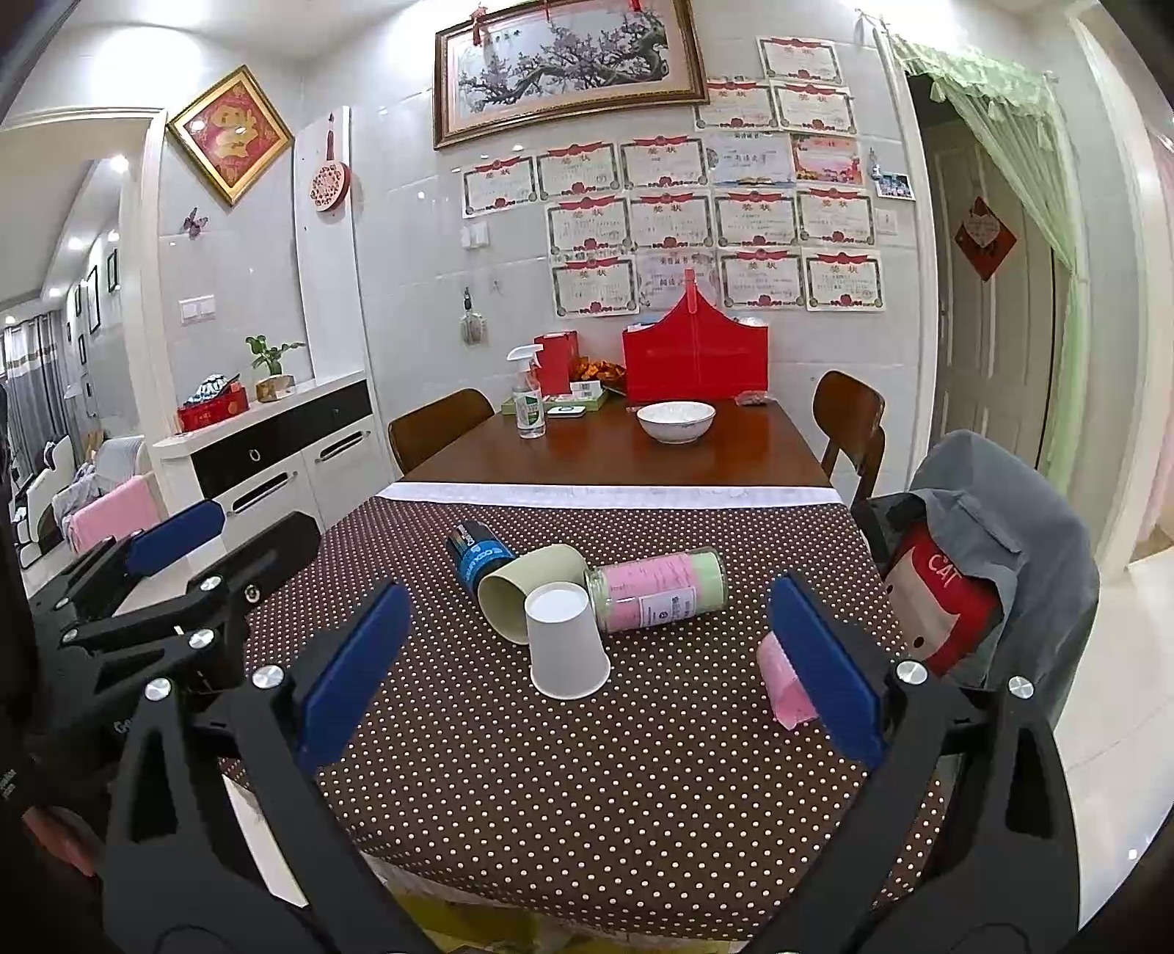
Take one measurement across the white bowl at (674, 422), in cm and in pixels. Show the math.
Real size ≈ 14.9 cm
Edges: (640, 422), (712, 422)
Size in pixels = 712 − 640 = 72 px
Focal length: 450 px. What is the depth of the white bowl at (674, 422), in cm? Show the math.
Distance = focal length × real size / size in pixels = 450 × 14.9 / 72 = 93.1 cm
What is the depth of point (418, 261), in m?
1.51
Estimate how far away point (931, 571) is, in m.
0.56
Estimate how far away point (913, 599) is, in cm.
57.5
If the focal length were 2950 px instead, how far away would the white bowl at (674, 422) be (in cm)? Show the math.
Distance = focal length × real size / size in pixels = 2950 × 14.9 / 72 = 610.5 cm
